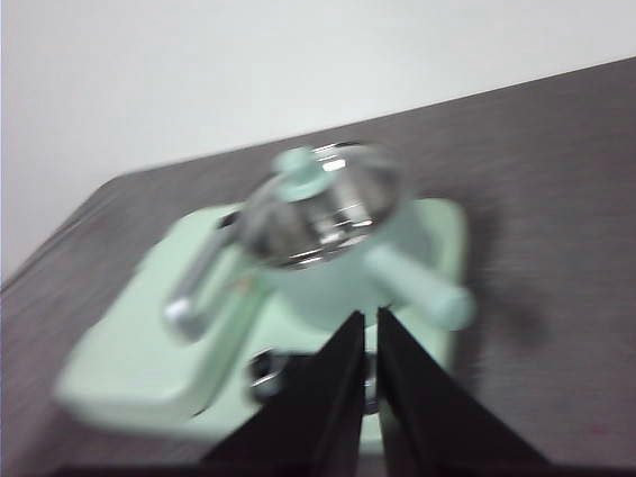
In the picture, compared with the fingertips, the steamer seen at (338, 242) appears higher.
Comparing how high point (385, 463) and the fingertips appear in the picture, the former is lower.
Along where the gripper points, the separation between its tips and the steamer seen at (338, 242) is 0.226 m.
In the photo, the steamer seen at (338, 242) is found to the left of the gripper.
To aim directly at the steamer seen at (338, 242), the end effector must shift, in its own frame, down.
